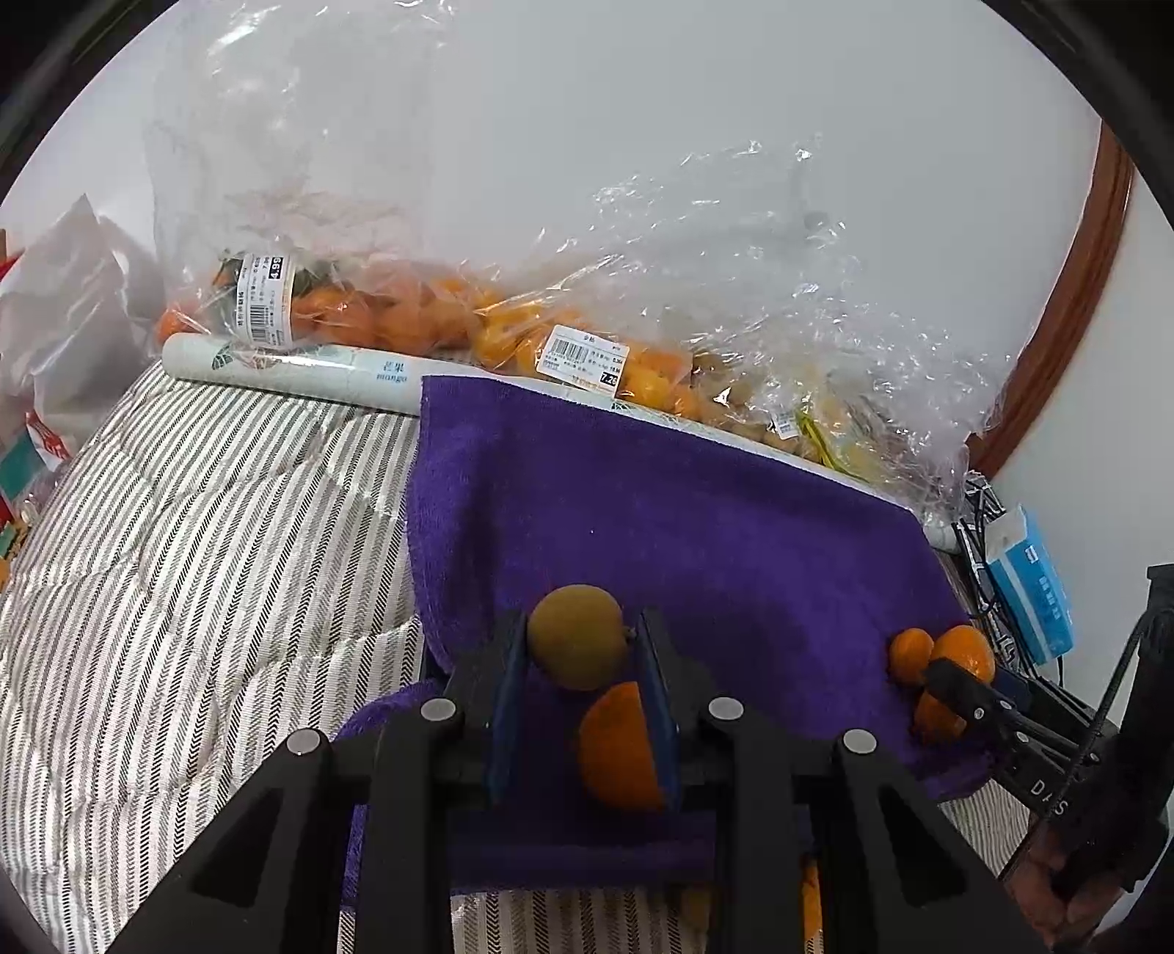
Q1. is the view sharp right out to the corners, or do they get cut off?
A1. corners cut off by dark rim

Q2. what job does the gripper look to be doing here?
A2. picking up and sorting fruit

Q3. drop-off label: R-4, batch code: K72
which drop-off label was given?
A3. R-4

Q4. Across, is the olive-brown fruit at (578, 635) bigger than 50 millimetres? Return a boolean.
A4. False

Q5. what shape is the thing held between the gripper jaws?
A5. round, roughly a ball

